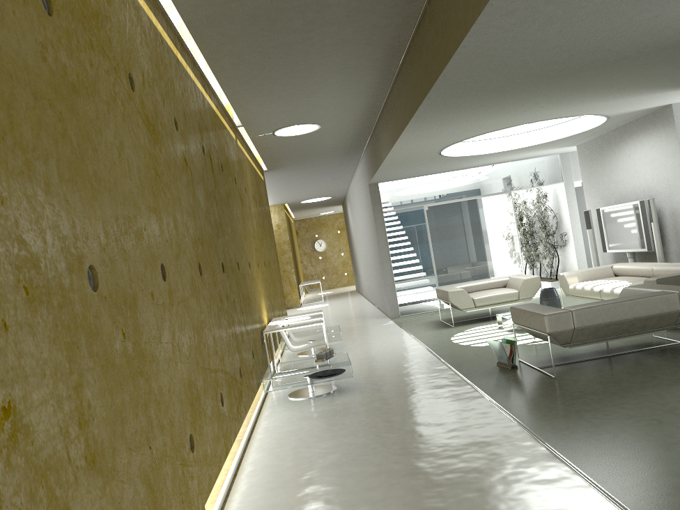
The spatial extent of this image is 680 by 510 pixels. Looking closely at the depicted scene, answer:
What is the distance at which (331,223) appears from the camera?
89.8 feet

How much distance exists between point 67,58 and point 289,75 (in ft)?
13.8

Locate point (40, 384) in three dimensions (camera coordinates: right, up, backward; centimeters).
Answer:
(-82, -36, -169)

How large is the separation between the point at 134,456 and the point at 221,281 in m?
2.73

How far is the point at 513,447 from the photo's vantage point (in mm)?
3925

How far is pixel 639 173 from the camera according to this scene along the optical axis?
9578 millimetres

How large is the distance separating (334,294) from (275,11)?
18.8m

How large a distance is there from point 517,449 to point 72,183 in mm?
3061

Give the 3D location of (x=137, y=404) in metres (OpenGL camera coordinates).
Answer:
(-0.81, -0.60, -2.46)

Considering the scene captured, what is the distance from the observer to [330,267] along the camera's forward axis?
2735cm

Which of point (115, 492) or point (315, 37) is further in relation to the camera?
point (315, 37)

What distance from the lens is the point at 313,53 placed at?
228 inches

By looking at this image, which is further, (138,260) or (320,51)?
(320,51)

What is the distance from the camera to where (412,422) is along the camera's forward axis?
4.85 m

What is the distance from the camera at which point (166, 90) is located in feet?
13.3

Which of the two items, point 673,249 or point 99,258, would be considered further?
point 673,249

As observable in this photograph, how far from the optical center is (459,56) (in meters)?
4.59

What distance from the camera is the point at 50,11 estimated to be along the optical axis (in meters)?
2.26

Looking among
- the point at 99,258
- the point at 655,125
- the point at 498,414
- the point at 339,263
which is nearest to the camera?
the point at 99,258

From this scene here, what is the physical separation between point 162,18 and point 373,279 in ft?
36.2

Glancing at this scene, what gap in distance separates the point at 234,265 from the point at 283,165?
250 inches

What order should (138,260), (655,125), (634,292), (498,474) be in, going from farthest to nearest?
(655,125) > (634,292) > (498,474) > (138,260)

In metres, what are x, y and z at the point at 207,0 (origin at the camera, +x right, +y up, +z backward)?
(-0.92, 1.78, -4.33)
